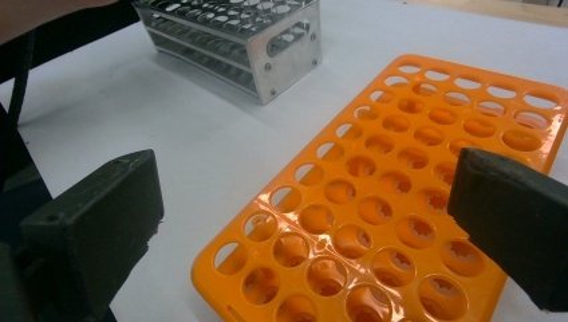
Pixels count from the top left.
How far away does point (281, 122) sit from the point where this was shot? 0.291 m
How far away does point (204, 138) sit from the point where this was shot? 0.293 m
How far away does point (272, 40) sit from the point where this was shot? 0.287 m
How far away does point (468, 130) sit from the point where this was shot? 0.187 m
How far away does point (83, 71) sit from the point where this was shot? 0.435 m
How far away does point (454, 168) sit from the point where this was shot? 0.168 m
